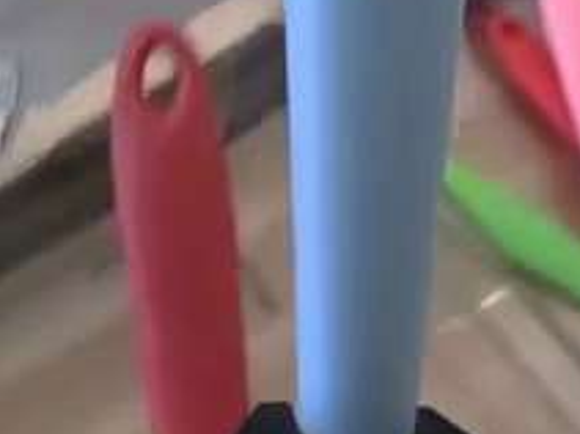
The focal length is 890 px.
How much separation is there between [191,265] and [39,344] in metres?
0.090

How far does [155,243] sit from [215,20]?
121 millimetres

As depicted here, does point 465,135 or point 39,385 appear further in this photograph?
point 465,135

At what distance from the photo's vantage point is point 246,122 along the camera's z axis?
27.1cm

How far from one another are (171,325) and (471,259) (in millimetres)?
120

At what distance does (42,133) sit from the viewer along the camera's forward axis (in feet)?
0.826

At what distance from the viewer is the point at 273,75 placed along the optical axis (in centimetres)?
27.3

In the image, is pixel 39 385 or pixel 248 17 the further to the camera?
pixel 248 17

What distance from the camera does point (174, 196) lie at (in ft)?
0.564

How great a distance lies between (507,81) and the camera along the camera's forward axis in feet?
0.948

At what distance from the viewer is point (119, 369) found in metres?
0.243

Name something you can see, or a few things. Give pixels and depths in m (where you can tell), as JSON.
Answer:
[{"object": "red utensil", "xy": [182, 256], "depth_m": 0.173}, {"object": "slim pale grey-blue utensil handle", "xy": [364, 113]}]

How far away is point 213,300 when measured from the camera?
0.174 m

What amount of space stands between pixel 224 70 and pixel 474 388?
0.384 feet

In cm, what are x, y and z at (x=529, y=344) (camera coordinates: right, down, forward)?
(6.9, 3.8, 25.9)

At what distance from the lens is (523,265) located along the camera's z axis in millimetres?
260

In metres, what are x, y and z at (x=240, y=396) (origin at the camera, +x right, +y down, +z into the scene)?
(-0.010, 0.036, 0.177)
